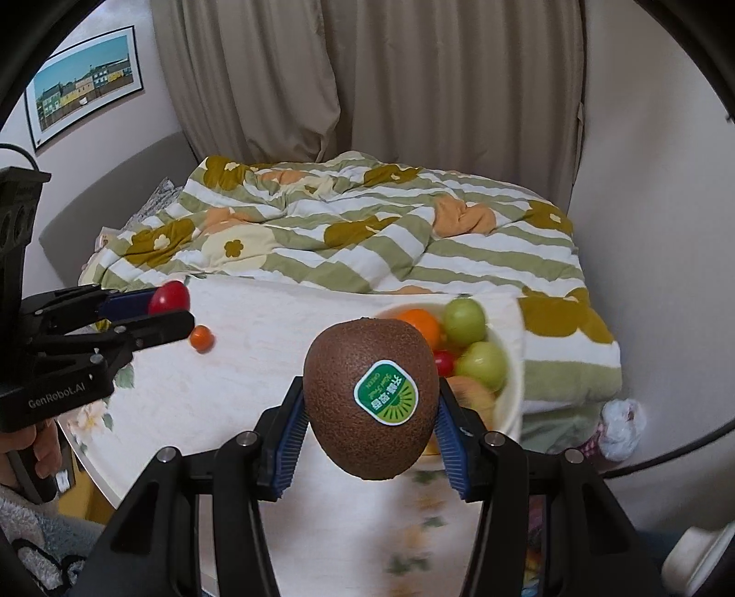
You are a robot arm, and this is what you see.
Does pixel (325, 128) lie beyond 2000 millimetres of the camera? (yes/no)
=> no
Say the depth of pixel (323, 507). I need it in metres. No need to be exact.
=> ~0.22 metres
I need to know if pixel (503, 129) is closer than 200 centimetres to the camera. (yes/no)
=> yes
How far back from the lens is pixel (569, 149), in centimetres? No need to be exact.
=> ~82 centimetres
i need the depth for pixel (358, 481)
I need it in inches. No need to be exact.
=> ~10 inches
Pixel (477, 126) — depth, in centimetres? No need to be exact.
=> ~101 centimetres
